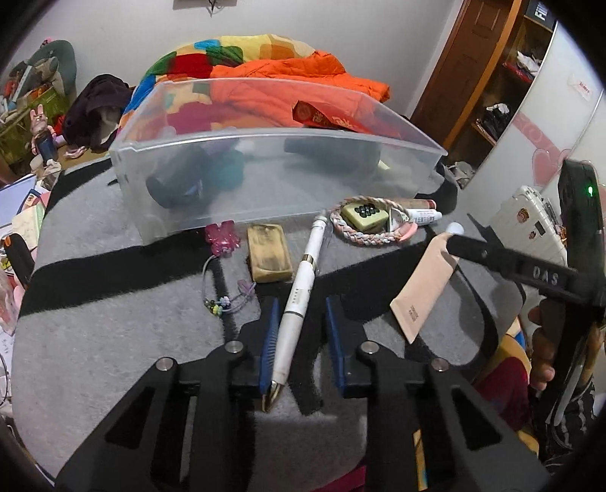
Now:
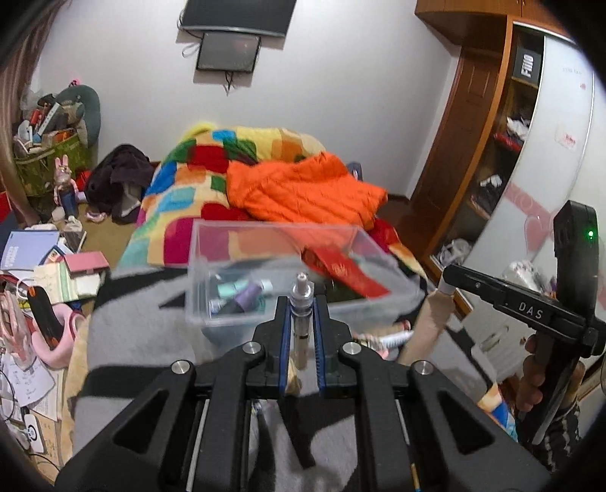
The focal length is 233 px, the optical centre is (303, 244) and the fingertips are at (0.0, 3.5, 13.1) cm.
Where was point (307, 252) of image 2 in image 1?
[300, 106]
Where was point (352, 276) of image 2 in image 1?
[358, 129]
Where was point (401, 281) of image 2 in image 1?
[417, 133]
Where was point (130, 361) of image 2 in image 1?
[64, 256]
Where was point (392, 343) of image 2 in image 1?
[418, 218]
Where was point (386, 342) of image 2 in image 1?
[412, 214]
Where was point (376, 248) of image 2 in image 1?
[386, 108]
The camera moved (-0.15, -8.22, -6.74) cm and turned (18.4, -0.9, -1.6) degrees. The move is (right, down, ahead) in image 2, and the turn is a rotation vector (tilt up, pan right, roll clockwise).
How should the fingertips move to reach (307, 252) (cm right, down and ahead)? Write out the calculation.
Match in image 1: (300, 106)
Lens distortion: too large to triangulate
Depth by eye ≈ 32.3 cm
Right of the camera = (x − centre x) × depth / focal length = (307 − 303) × 32.3 / 233 = 0.6 cm
Down from the camera = (y − centre y) × depth / focal length = (252 − 244) × 32.3 / 233 = 1.1 cm
Offset = (right, down, depth) − fingertips = (0.6, 1.1, 32.3) − (0.0, 3.5, 13.1) = (0.6, -2.4, 19.2) cm
Would closing now pinch that exact spot? no
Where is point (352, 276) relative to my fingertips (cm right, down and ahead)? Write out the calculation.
Match in image 1: (358, 129)
Lens distortion: too large to triangulate
Depth by eye ≈ 30.1 cm
Right of the camera ≈ 6.5 cm
Down from the camera ≈ 4.2 cm
Offset = (right, down, depth) − fingertips = (6.5, 4.2, 30.1) − (0.0, 3.5, 13.1) = (6.5, 0.7, 17.0) cm
Would closing now pinch that exact spot? no
